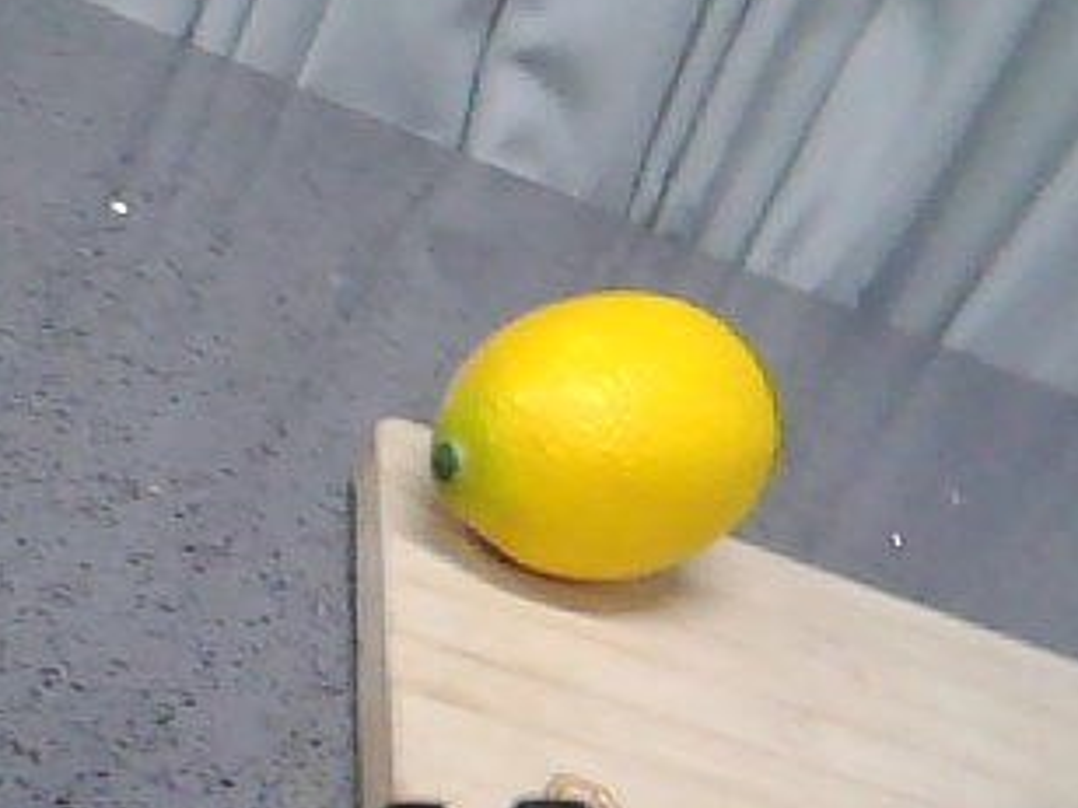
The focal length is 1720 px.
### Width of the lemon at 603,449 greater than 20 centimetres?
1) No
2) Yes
1)

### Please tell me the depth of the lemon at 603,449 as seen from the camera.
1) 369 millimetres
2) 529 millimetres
1)

